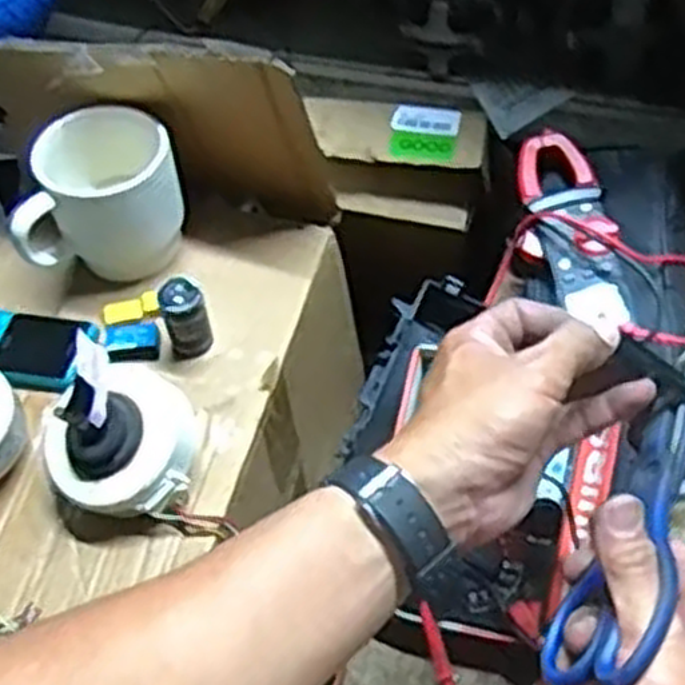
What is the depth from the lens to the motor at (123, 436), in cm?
61.4
